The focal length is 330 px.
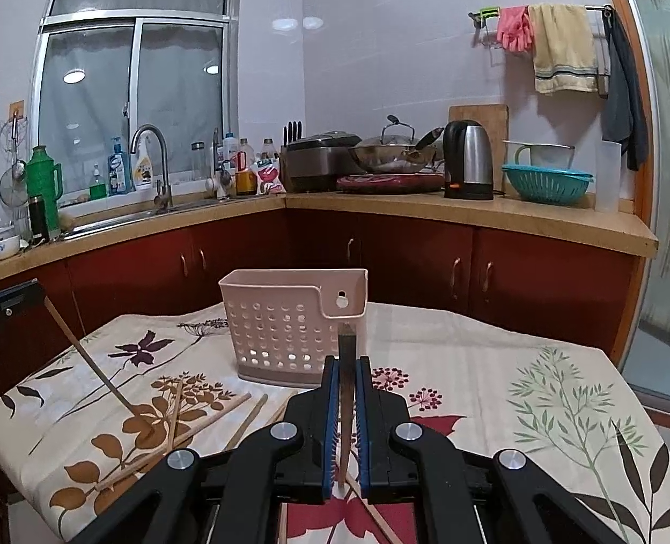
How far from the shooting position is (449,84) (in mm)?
1158

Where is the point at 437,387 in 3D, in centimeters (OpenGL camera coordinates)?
(13.6, -15.3, -40.4)

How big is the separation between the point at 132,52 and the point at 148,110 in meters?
0.350

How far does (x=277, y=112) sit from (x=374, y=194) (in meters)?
1.029

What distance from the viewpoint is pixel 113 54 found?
1142 millimetres

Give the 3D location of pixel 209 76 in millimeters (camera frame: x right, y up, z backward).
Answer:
(-722, 1114, -1550)

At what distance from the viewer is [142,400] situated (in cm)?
39.0

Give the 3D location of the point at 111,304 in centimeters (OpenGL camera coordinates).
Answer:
(-66.1, -8.9, -81.0)

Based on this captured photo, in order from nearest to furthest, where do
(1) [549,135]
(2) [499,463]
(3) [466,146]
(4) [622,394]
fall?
(2) [499,463] → (4) [622,394] → (3) [466,146] → (1) [549,135]

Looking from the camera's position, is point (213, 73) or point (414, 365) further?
point (213, 73)

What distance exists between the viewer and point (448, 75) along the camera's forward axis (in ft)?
3.755

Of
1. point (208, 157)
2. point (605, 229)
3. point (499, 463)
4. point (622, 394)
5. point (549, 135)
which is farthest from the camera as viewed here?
point (208, 157)

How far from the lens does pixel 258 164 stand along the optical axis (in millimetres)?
1424

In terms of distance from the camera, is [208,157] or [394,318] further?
[208,157]

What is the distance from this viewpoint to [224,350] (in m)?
0.528

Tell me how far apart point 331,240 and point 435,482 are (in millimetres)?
1012

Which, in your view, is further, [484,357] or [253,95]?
[253,95]

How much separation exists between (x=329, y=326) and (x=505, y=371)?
263 millimetres

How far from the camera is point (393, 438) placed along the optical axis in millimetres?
76

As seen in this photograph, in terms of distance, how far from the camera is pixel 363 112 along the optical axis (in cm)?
151.2

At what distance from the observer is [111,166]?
1.165 m

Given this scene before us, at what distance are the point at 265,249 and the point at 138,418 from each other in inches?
34.21

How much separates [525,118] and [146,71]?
180.0 cm
